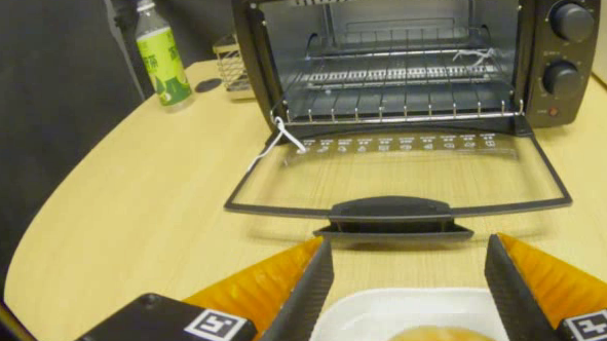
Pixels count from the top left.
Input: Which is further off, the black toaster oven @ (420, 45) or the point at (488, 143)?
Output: The black toaster oven @ (420, 45)
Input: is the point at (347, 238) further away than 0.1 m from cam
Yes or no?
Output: Yes
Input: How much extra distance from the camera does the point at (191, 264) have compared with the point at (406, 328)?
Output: 0.092 m
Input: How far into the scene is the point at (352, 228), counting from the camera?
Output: 0.234 m
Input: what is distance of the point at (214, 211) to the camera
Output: 0.329 m
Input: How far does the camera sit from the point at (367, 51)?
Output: 0.436 m
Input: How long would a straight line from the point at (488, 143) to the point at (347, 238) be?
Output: 0.192 m
